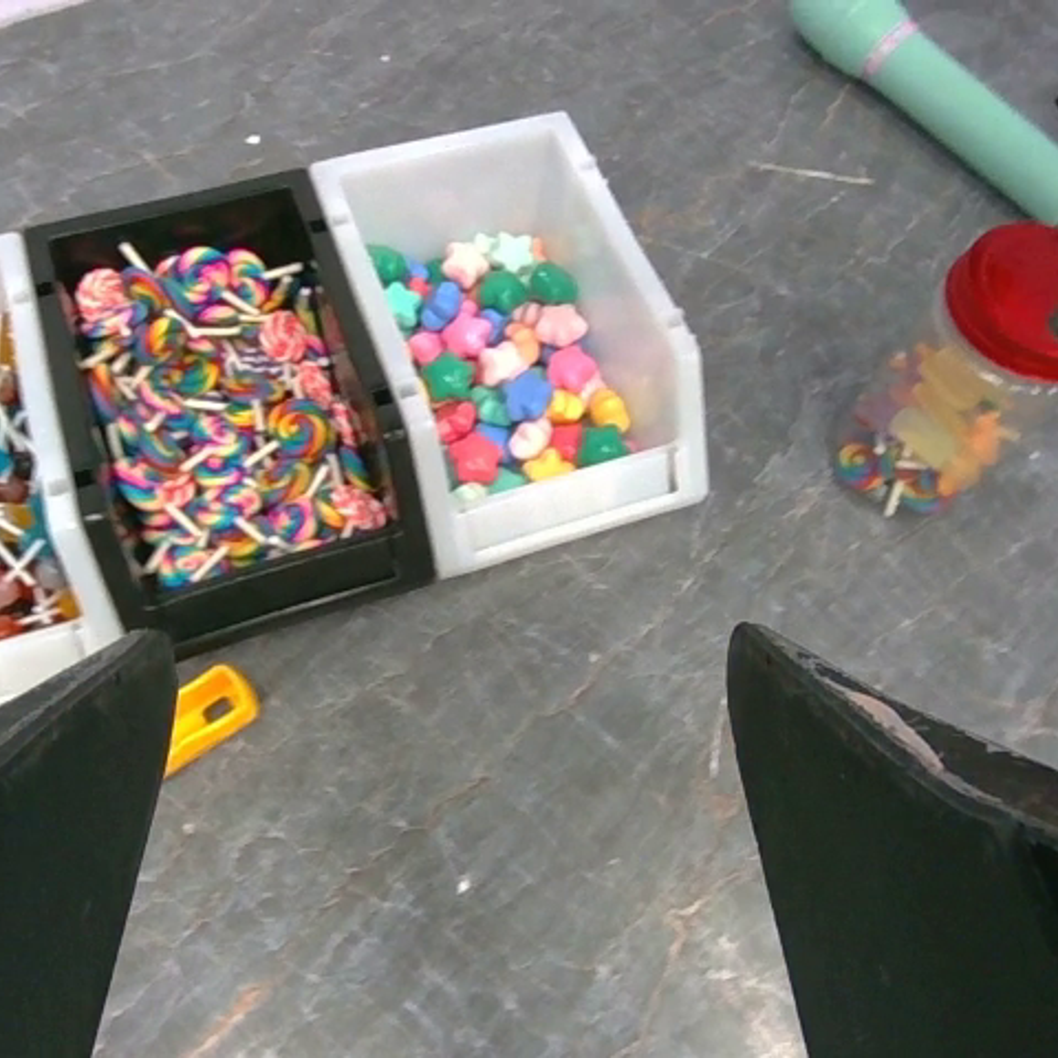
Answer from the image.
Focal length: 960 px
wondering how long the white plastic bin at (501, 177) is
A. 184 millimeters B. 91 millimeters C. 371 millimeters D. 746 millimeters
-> A
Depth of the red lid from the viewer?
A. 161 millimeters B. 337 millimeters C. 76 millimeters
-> B
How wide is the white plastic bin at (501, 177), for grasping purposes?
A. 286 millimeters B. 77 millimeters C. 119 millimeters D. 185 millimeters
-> C
